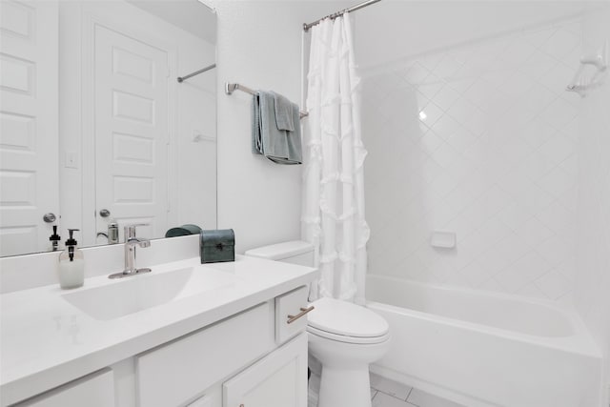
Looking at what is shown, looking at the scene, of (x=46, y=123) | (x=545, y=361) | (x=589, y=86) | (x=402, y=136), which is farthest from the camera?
(x=402, y=136)

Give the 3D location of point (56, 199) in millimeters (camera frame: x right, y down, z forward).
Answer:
(-716, -11, 847)

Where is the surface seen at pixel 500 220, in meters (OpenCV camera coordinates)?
(1.32, 0.12, 1.98)

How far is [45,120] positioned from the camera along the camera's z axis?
2.68 feet

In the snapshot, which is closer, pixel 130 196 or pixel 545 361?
pixel 130 196

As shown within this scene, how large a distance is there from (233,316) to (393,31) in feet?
7.95

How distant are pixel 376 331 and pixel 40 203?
1.28m

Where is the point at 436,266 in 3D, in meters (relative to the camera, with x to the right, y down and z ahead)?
(0.98, 0.47, 2.20)

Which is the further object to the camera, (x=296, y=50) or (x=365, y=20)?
(x=365, y=20)

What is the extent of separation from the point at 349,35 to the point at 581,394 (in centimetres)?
203

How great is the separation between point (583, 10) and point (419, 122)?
3.44 ft

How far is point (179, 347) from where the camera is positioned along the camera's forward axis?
606 millimetres

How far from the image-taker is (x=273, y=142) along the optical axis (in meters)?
1.49

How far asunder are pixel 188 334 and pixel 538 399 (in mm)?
1594

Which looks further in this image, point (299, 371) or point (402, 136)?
point (402, 136)

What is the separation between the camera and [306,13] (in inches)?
74.3

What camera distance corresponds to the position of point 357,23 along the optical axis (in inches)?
92.7

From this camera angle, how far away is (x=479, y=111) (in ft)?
6.70

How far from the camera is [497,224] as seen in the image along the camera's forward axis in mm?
1994

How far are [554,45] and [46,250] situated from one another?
2.73 meters

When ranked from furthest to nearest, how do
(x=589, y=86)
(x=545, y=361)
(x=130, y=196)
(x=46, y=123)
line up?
(x=589, y=86) > (x=545, y=361) > (x=130, y=196) > (x=46, y=123)

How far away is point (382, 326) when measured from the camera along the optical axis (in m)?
1.33

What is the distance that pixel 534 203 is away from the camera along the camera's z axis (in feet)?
6.19
